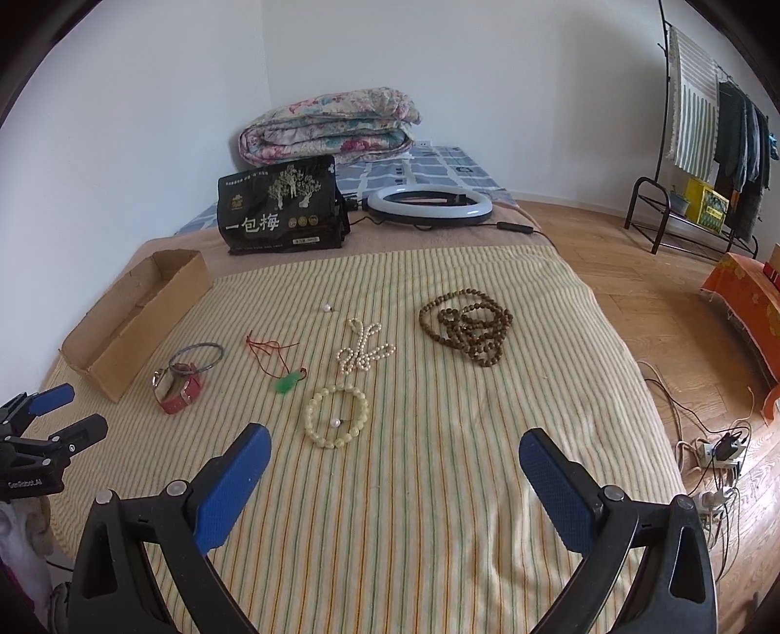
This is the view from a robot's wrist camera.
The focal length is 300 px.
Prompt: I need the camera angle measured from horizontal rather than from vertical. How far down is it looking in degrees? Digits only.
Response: 40

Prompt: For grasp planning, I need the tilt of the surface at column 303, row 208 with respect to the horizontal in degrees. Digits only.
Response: 63

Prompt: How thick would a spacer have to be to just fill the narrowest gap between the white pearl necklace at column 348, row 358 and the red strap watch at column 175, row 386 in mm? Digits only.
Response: 153

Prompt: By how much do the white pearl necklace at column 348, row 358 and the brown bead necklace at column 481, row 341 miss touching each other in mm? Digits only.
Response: 40

